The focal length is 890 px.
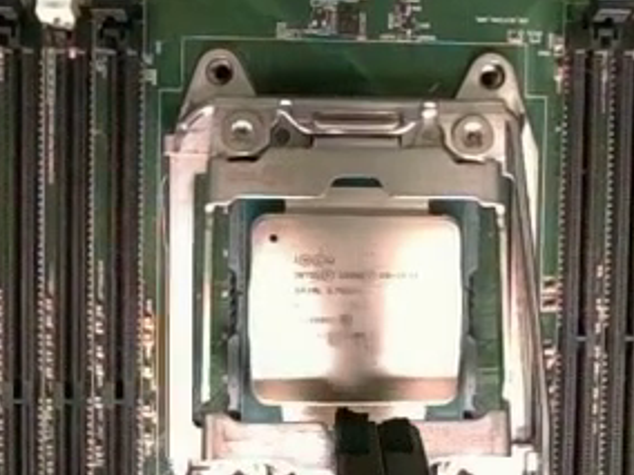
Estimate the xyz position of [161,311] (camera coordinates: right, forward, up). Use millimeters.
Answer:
(-32, 186, -15)

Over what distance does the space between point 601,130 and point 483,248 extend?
3.5 centimetres

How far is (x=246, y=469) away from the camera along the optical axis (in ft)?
0.582

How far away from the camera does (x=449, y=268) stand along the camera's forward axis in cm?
17.9

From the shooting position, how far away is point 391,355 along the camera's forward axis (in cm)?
18.1

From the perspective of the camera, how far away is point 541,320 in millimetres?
189

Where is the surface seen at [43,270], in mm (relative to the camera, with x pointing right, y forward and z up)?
(-56, 184, -7)

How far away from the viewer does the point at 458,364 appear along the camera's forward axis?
182 millimetres

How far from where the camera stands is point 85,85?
17.8 centimetres

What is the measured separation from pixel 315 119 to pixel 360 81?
20 mm

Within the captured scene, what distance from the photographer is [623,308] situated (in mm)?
188

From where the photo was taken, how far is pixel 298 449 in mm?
182

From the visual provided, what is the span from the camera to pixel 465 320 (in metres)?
0.184

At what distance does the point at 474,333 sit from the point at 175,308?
0.205ft

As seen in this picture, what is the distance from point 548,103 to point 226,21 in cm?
7.0

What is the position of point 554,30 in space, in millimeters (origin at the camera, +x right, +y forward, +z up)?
(50, 183, 44)

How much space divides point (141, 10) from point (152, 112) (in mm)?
21

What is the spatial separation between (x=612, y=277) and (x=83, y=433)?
11.6 cm
